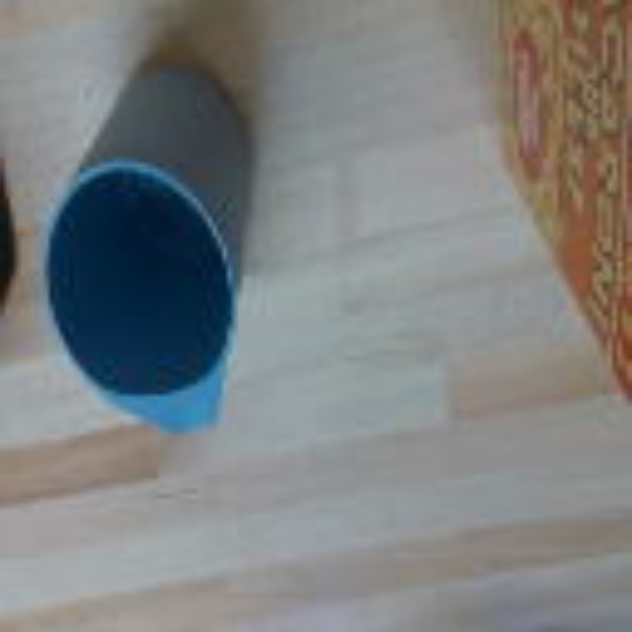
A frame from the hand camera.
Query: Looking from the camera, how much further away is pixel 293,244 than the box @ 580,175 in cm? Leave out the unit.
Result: 11.7
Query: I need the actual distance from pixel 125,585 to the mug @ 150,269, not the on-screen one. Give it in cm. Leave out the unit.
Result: 19.0
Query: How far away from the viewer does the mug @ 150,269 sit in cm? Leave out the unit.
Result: 29.7
